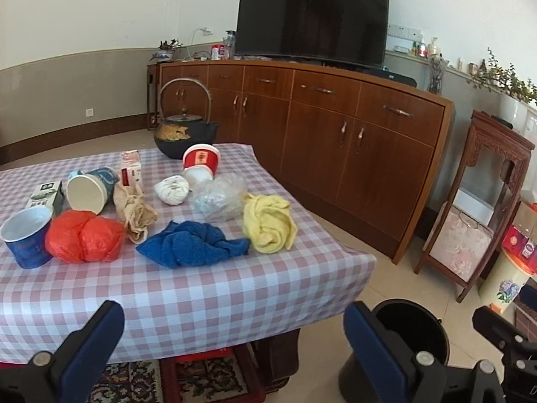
The span of the yellow towel from edge to edge is 0.066 m.
The real-world distance between the beige cloth at pixel [133, 211] and the yellow towel at pixel [271, 227] is approximately 0.171 m.
Comparing the beige cloth at pixel [133, 211] and the black iron kettle, the more distant object is the black iron kettle.
